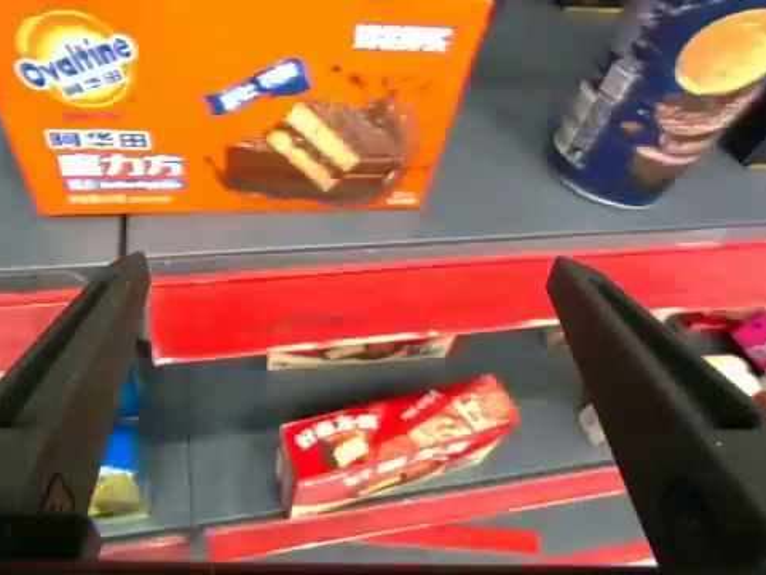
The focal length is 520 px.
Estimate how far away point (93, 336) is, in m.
0.093
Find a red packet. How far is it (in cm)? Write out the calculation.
Position in the image: (398, 440)
Edge pixels: (293, 471), (517, 414)
Span in pixels = √((517 - 293)² + (471 - 414)²) = 231 px
Physical span ≈ 23.6 cm
Distance = focal length × physical span / span in pixels = 520 × 23.6 / 231 = 53.1 cm
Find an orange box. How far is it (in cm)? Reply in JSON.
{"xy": [221, 104], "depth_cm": 20.3}
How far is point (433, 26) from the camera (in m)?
0.189
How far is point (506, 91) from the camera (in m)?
0.340
